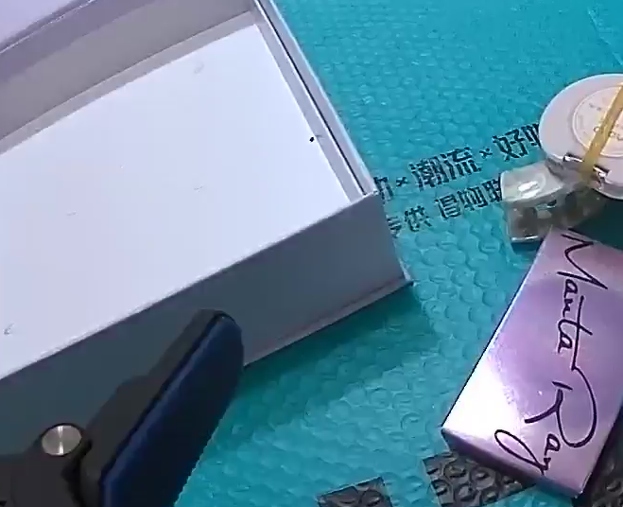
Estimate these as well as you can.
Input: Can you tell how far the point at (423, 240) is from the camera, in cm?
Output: about 23.4 centimeters
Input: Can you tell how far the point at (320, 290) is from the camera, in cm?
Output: about 20.7 centimeters
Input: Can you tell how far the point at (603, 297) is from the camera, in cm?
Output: about 18.3 centimeters
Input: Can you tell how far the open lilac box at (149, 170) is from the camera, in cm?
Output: about 29.6 centimeters
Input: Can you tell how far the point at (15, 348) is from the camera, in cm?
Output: about 26.1 centimeters
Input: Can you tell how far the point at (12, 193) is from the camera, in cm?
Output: about 31.9 centimeters
